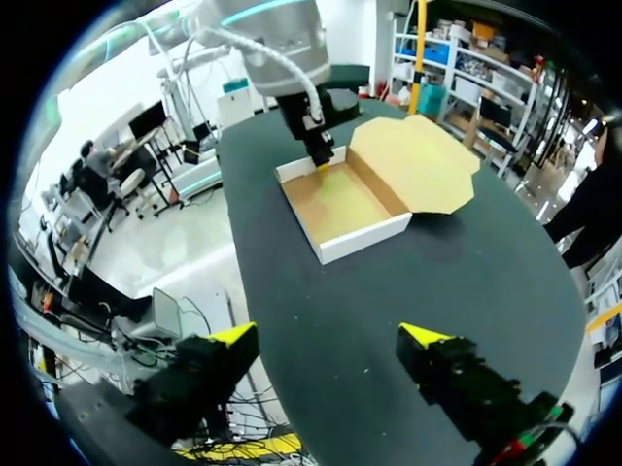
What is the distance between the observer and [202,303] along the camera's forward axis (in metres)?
0.913

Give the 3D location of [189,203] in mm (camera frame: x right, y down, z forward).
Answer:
(-1218, -411, 1495)

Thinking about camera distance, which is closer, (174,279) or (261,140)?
(261,140)

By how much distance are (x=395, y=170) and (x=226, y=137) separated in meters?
0.559

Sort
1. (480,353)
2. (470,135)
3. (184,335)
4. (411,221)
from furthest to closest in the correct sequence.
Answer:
(470,135)
(184,335)
(411,221)
(480,353)

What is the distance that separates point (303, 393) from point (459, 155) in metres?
0.441

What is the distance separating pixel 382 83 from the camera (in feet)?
8.456

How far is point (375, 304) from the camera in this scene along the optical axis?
24.1 centimetres

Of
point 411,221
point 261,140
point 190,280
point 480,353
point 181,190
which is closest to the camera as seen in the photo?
point 480,353

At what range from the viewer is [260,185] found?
1.235 ft

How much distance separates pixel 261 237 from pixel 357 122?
498mm

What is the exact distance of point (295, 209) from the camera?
1.070ft

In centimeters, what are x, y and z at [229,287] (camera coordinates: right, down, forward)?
(-54.3, 22.0, 105.7)

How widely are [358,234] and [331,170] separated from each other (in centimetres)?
19.6

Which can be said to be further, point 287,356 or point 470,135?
point 470,135

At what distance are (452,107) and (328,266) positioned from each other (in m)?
3.244

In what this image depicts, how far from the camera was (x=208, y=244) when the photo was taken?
1242 millimetres

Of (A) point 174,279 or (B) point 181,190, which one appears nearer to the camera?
(A) point 174,279

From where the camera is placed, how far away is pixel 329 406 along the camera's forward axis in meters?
0.174

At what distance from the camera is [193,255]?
46.90 inches

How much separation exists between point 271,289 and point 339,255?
101 mm

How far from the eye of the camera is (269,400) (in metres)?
0.686

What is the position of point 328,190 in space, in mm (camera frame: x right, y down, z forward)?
(5, -105, 354)
